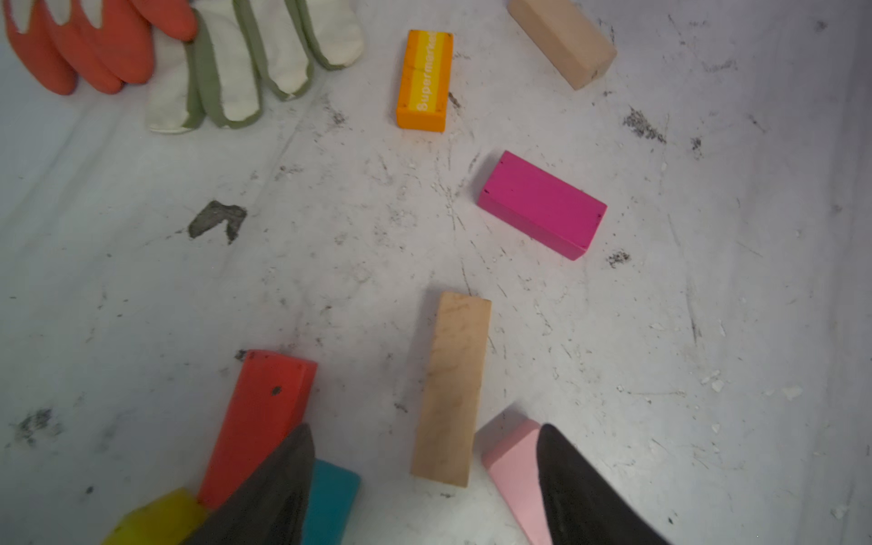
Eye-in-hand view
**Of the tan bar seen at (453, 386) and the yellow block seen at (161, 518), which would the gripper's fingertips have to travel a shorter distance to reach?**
the tan bar

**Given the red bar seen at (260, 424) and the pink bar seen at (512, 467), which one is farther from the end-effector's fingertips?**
the red bar

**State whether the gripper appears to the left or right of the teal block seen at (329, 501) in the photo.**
right

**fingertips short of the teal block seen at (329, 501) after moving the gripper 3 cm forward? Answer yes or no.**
no

